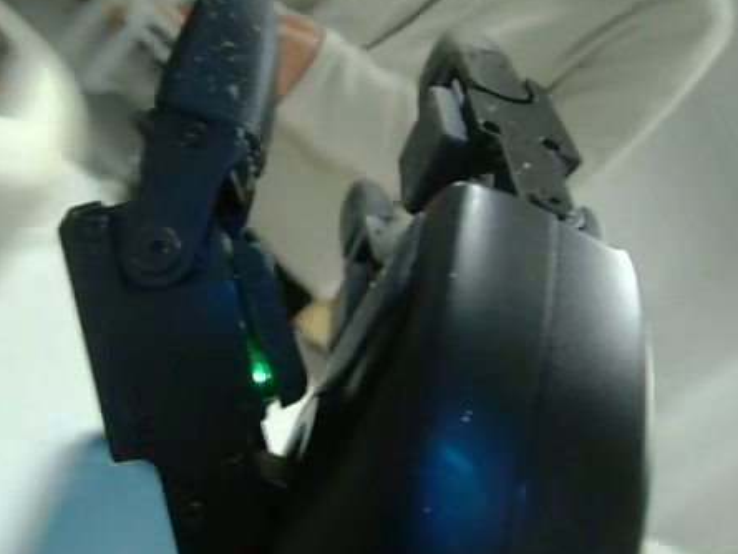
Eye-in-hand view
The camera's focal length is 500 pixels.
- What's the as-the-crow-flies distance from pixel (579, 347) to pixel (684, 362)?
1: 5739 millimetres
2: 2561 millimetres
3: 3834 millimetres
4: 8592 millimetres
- 3
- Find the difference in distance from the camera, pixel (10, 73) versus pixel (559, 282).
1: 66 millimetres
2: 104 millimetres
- 1
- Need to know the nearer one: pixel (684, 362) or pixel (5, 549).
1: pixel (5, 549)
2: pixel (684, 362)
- 1
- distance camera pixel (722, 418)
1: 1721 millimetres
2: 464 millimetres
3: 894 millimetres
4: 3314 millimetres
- 4
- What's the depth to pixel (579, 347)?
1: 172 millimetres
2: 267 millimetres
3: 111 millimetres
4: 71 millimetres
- 4
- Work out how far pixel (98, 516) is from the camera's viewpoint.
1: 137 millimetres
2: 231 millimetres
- 2
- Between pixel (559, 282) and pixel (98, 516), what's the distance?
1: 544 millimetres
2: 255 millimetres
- 2
